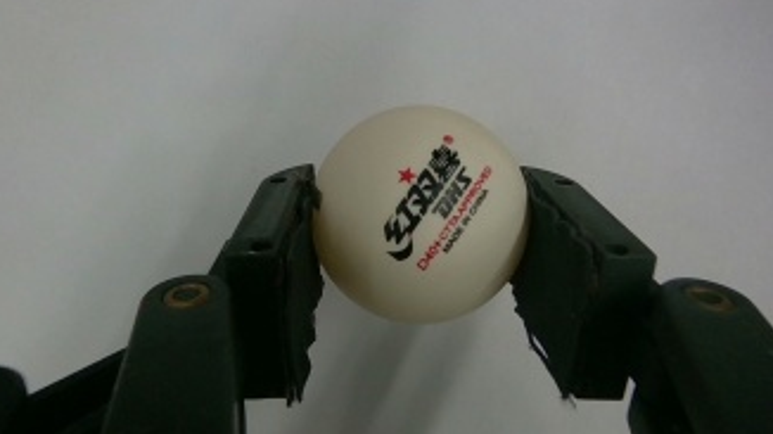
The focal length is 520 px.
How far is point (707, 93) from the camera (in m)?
0.160
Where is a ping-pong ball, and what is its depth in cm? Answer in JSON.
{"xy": [420, 214], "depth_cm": 7.2}
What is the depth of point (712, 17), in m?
0.166
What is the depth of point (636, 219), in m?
0.153
